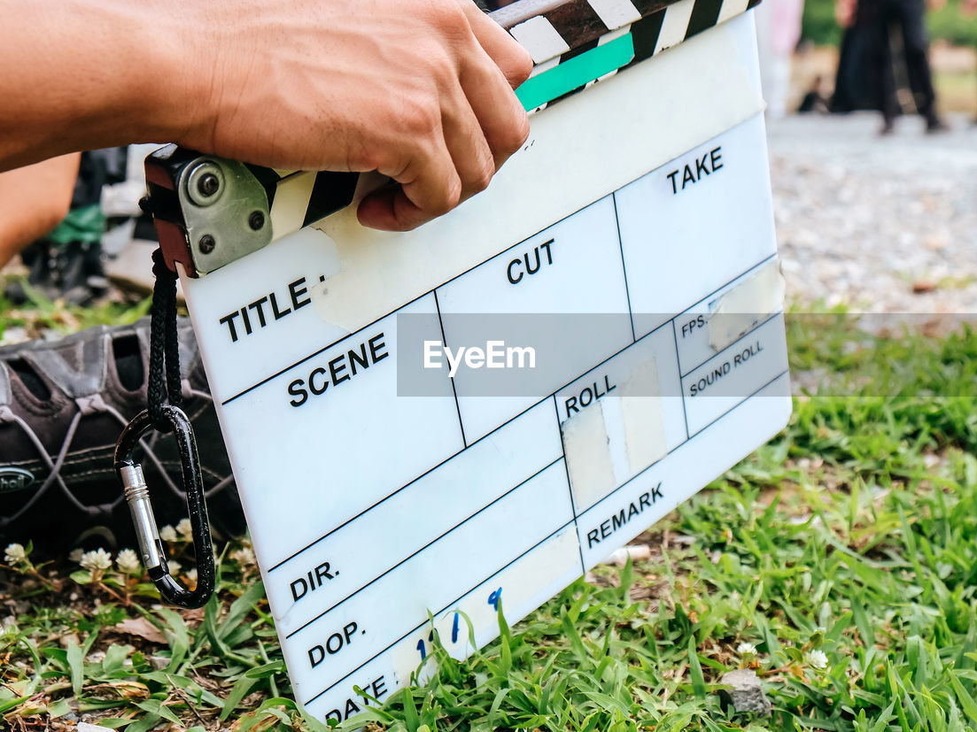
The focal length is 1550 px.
When the spot at pixel (709, 432) and the black nylon strap are compared by camera distance, the farther is the spot at pixel (709, 432).
As the crow flies, the black carabiner at (146, 509) to the black nylon strap at (165, 344) is 7.1 cm.
Depth comparison of the spot at pixel (953, 620) and the black carabiner: the farther is the spot at pixel (953, 620).
Measured point to point, the spot at pixel (709, 432) and the spot at pixel (953, 620) are 16.7 cm apart.
The straight-line distance between the spot at pixel (50, 95) and the spot at pixel (696, 465) is 41.4 cm.
The camera is separated from the spot at pixel (50, 95) by 58.7 cm.
Looking through the camera, the spot at pixel (696, 465) is about 85.9 cm away.
